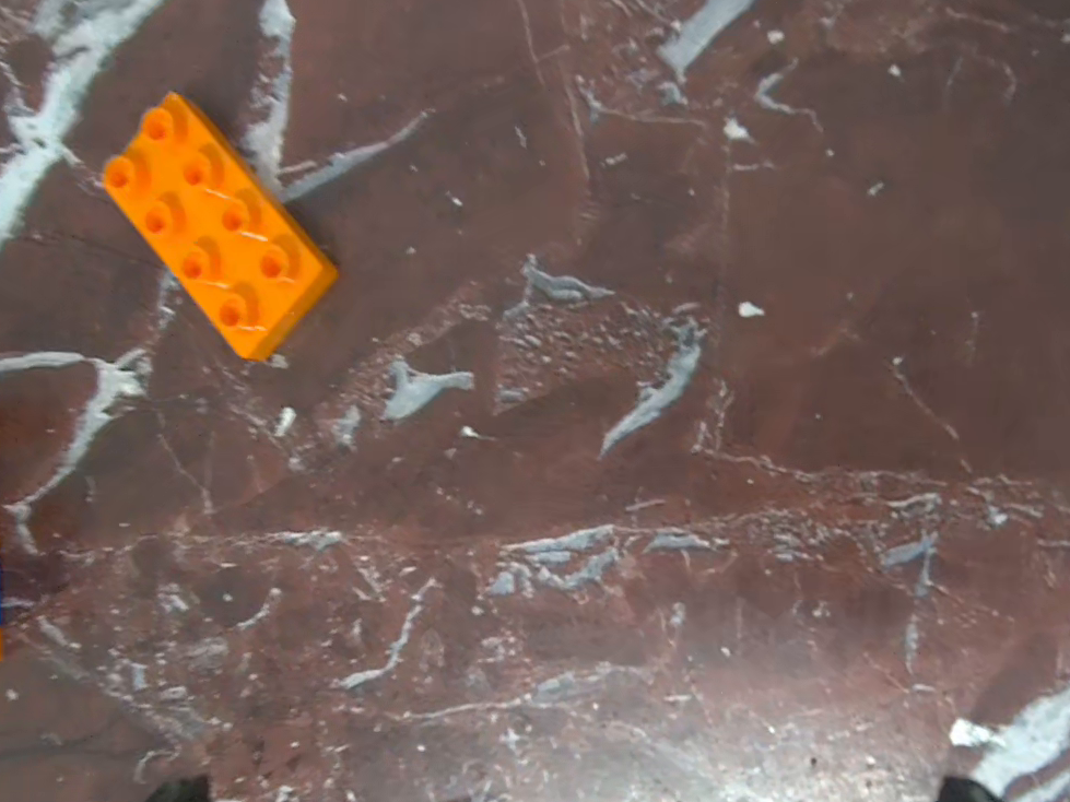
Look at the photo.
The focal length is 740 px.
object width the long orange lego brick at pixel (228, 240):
3 centimeters.
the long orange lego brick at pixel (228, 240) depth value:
19 centimeters.
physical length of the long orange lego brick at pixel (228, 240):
7 centimeters.
